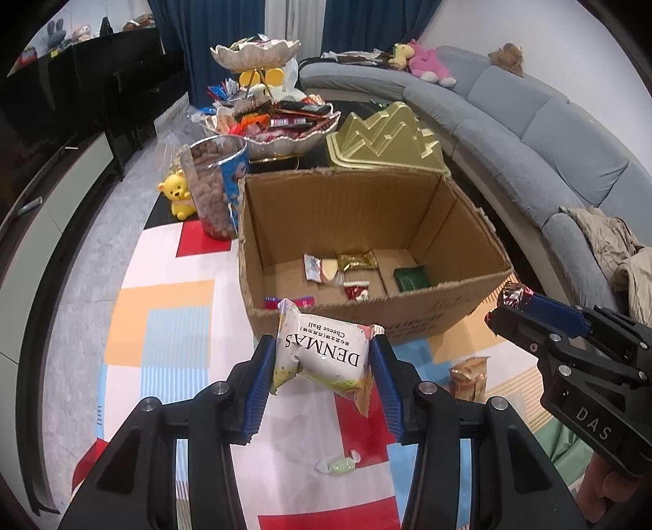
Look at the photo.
Given the gold packet @ 468,376 and point 502,210, the farther one from the lens is point 502,210.
The direct distance between point 293,460 and the gold packet @ 468,376 works out to 21.3 centimetres.
The distance from the camera to point 393,68 is 158.3 centimetres.
Along the camera's viewing axis, the open cardboard box @ 443,314 is 22.0 centimetres out.
Relative to the camera, the green packet @ 412,278 sits at a depth of 32.8 centimetres.
Measured from the camera, the closer of the pale wrapped candy @ 340,465 and point 305,253 is the pale wrapped candy @ 340,465.
Between the yellow bear @ 177,193 and point 476,219, the one lying at greater depth is the yellow bear @ 177,193.
The z-distance from the camera to point 293,460 is 21.4 centimetres.
